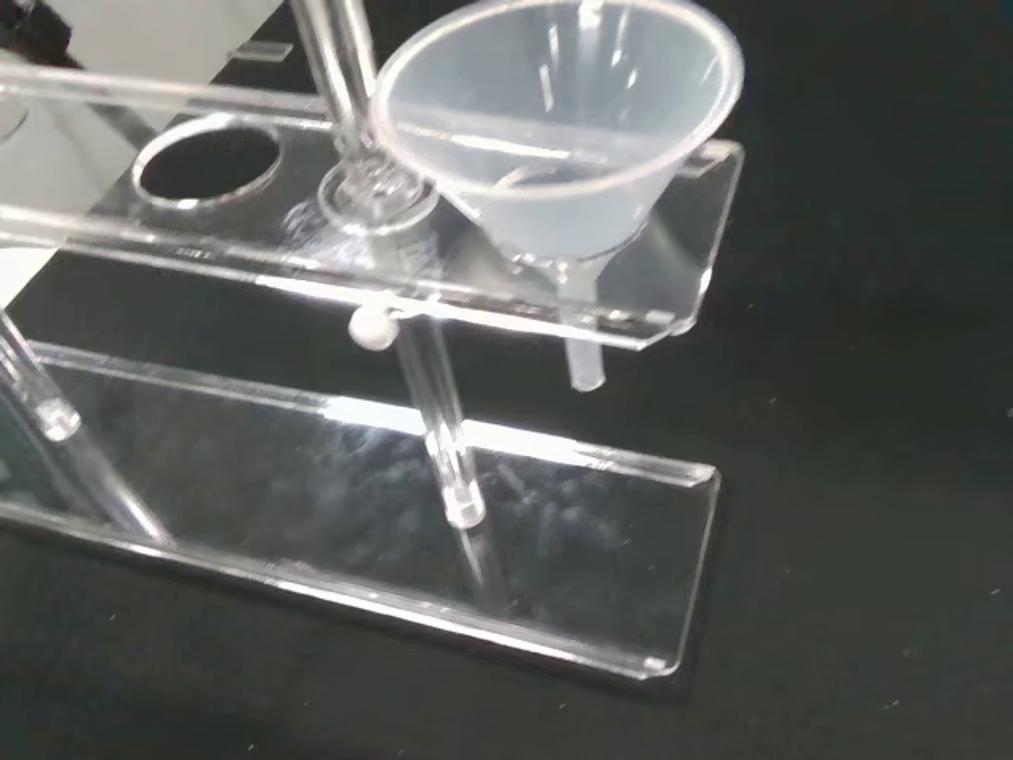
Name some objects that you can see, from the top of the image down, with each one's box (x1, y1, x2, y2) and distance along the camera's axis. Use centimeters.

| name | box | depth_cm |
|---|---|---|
| clear plastic funnel | [372, 0, 742, 263] | 26.3 |
| clear acrylic rack | [0, 0, 742, 679] | 40.8 |

